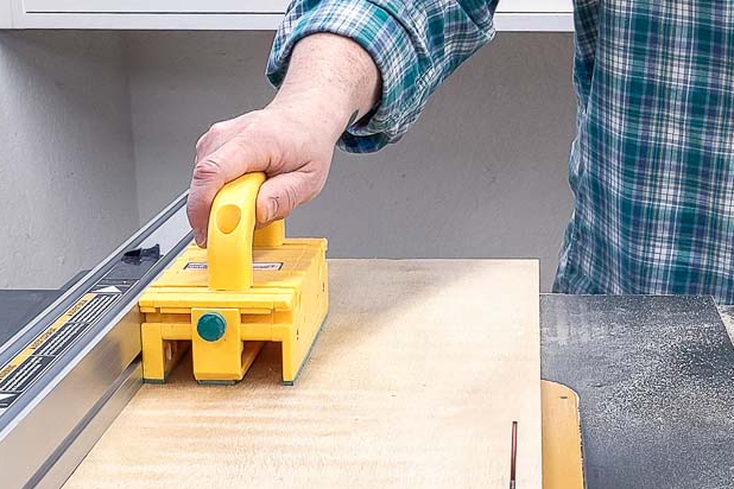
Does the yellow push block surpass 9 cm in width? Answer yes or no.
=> yes
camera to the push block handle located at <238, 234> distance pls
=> 127 cm
